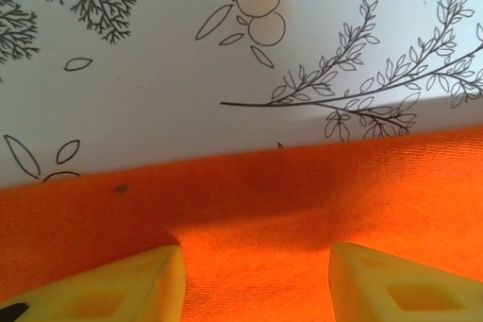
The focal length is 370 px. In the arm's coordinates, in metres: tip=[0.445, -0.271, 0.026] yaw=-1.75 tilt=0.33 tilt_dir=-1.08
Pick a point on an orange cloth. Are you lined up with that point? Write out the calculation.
Orange cloth: pixel (448, 200)
Going straight down, the gripper lands at: (253, 254)
Error right in the picture: about 0.057 m
Error up in the picture: about 0.008 m
Picture right, in the arm's axes = (cos(yaw), sin(yaw)) = (cos(-1.75), sin(-1.75)) = (-0.178, -0.984)
Picture up, in the arm's axes = (-sin(yaw), cos(yaw)) = (0.984, -0.178)
Move = error right * picture right + error up * picture up = 0.057 * (-0.178, -0.984) + 0.008 * (0.984, -0.178) = (-0.002, -0.058) m
New position = tip + move = (0.445, -0.271) + (-0.002, -0.058) = (0.443, -0.329) m
Length of the move = sqrt((-0.002)^2 + (-0.058)^2) = 0.058 m
Lined up (within 0.02 m)? 0.058 >= 0.02, so no
